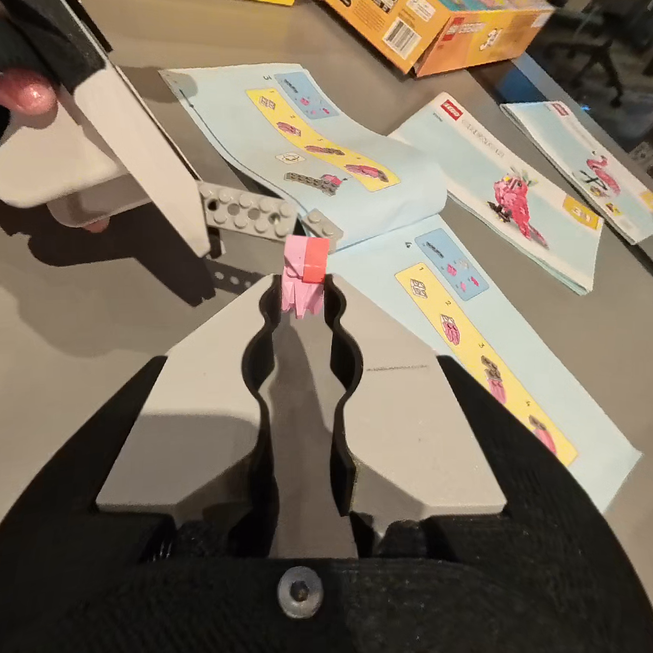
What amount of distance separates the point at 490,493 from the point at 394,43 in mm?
429

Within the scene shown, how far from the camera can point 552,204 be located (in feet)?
1.21

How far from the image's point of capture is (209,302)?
0.20 meters

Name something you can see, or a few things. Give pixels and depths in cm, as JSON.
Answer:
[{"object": "open instruction booklet", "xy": [473, 303], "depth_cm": 26.7}, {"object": "grey plate", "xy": [248, 211], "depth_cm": 15.2}, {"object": "pink sub-assembly", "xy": [305, 272], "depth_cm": 14.5}]

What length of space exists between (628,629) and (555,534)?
12mm

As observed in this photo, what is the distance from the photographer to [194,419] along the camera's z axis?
0.256 ft

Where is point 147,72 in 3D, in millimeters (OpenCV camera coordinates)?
(-123, -173, 260)

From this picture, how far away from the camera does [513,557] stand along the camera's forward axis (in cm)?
6.0

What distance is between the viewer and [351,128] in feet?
1.01

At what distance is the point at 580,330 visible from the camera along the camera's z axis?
29.4 centimetres

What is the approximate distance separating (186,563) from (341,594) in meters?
0.02

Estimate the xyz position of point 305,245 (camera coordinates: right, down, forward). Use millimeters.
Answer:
(-8, -30, 146)

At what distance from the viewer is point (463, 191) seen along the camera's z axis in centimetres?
32.7

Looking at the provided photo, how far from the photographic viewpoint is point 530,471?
0.07m

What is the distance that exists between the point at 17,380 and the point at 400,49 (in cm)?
40.7
